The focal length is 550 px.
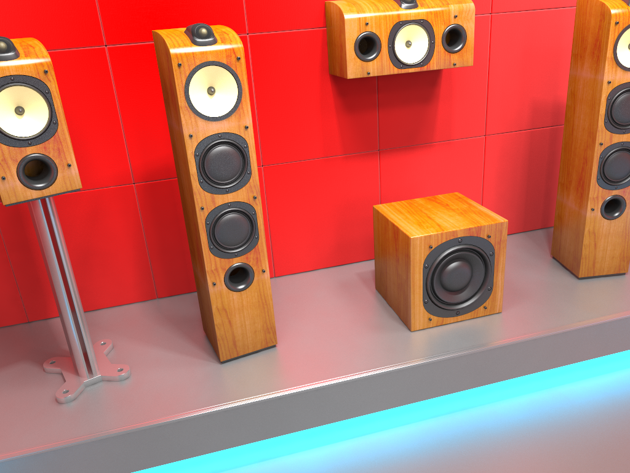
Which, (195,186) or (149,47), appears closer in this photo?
(195,186)

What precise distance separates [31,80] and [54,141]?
0.54ft

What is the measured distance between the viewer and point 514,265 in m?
2.33

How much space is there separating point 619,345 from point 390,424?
34.4 inches

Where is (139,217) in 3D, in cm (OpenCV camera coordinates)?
(-69, -7, 214)

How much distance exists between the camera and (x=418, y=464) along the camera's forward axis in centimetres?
168

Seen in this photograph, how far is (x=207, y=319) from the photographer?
1868mm

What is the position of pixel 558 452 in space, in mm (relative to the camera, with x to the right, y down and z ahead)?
(754, 667, 1687)

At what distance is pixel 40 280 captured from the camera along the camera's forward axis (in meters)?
2.12

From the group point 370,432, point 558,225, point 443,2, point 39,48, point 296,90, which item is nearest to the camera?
point 39,48

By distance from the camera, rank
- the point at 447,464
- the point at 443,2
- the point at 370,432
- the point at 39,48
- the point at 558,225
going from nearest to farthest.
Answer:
the point at 39,48 < the point at 447,464 < the point at 370,432 < the point at 443,2 < the point at 558,225

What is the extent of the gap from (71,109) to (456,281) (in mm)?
1486

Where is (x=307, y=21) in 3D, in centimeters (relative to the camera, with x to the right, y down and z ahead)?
(-3, -81, 204)

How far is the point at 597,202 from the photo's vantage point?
6.72ft

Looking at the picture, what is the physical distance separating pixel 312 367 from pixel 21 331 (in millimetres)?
1181

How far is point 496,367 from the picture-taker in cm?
183

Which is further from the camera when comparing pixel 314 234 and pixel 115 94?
pixel 314 234

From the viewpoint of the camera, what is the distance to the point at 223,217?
64.8 inches

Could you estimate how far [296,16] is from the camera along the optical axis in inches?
79.9

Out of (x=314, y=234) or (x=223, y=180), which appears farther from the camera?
(x=314, y=234)

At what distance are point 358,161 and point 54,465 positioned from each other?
1528 mm

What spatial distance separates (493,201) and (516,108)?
1.39 ft

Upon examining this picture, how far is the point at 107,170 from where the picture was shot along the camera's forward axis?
80.5 inches
